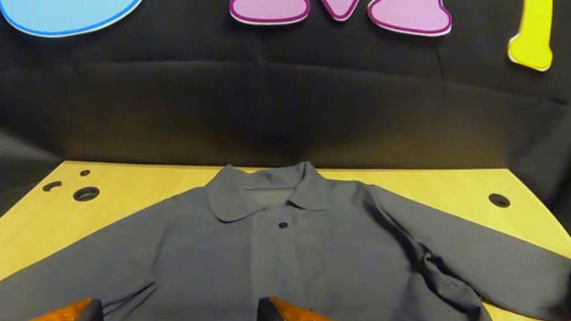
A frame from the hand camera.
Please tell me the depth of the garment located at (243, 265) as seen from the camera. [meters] 0.404
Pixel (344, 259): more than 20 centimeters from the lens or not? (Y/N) Y.
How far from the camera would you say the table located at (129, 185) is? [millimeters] 552
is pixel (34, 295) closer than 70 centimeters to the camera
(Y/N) Y.
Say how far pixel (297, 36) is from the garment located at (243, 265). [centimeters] 37.9
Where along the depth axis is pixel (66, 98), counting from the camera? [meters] 0.490
